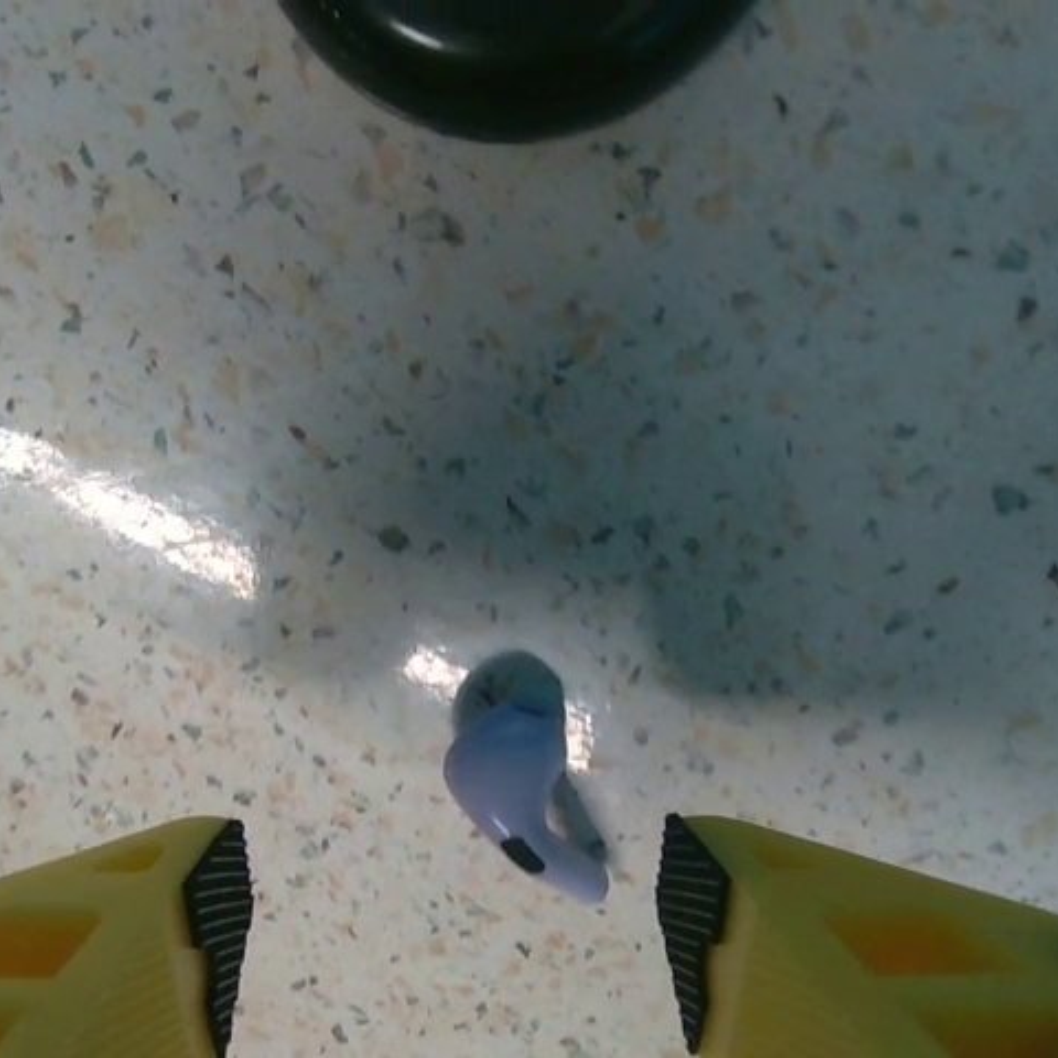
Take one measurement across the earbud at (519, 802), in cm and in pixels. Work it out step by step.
Physical span ≈ 2.1 cm
Edges: (493, 710), (541, 878)
Span in pixels = √((541 − 493)² + (878 − 710)²) = 175 px
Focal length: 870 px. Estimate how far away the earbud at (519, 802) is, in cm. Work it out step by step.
Distance = focal length × physical span / span in pixels = 870 × 2.1 / 175 = 10.4 cm
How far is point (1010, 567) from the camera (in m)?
0.10
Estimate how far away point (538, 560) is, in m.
0.10
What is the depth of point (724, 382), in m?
0.10
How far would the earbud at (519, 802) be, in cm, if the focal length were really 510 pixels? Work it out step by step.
Distance = focal length × physical span / span in pixels = 510 × 2.1 / 175 = 6.1 cm
